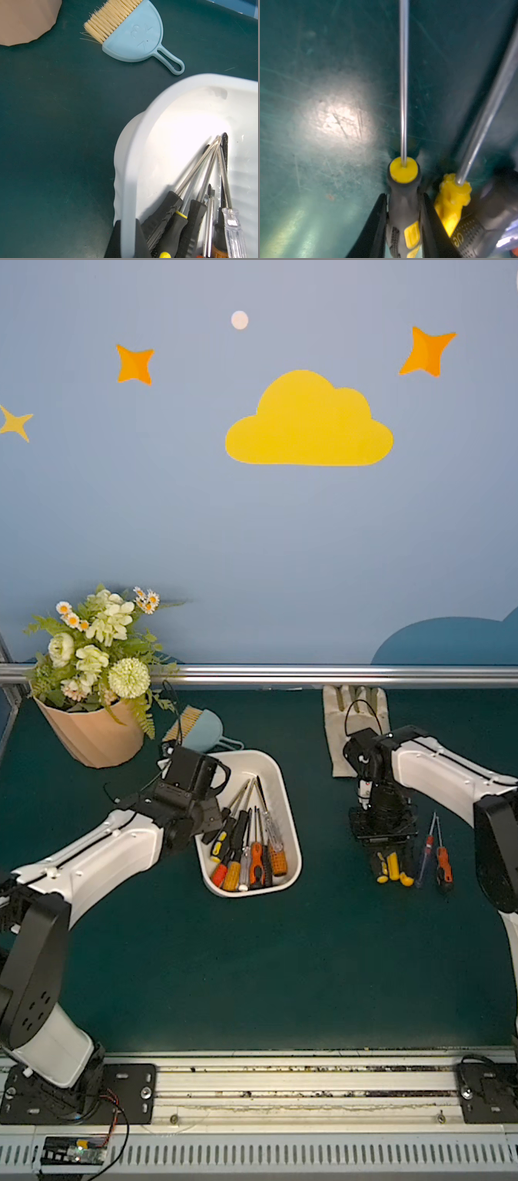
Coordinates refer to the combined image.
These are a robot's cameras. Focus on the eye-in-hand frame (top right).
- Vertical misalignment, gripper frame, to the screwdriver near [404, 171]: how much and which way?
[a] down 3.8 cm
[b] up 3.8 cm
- b
